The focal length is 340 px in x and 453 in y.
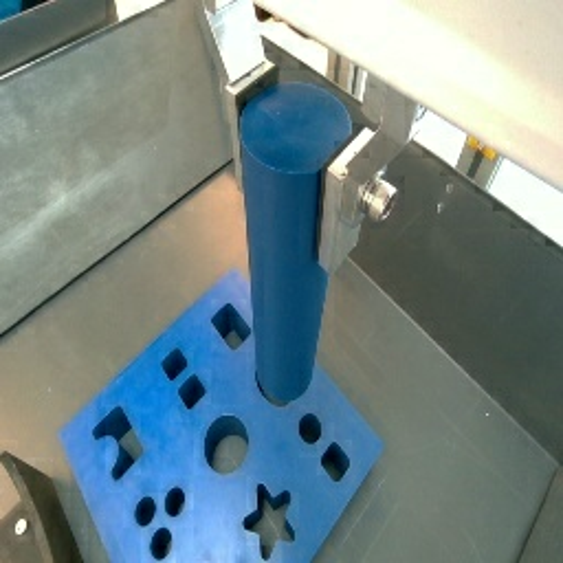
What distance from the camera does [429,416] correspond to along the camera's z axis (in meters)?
0.394

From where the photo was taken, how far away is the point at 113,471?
32.4 cm

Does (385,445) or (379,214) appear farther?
(385,445)

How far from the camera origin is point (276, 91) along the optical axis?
0.423 ft

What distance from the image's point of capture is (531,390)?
36.2cm

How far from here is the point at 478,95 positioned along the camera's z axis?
7.0 cm

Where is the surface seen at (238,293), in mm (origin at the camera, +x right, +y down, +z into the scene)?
(-44, 11, 411)

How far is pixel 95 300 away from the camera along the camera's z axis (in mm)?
470

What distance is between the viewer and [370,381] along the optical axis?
1.356 feet

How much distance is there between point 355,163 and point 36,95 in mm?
508

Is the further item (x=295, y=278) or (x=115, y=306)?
(x=115, y=306)

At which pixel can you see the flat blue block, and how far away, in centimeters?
[352,451], 32.8 centimeters

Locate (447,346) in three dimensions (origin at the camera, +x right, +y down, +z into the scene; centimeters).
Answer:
(21.4, 6.1, 42.4)

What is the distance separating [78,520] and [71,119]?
38.4 centimetres

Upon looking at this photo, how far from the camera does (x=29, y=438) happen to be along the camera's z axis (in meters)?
0.386

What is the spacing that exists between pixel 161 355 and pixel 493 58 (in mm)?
363

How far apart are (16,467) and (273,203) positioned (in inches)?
13.21

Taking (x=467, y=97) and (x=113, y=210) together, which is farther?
(x=113, y=210)
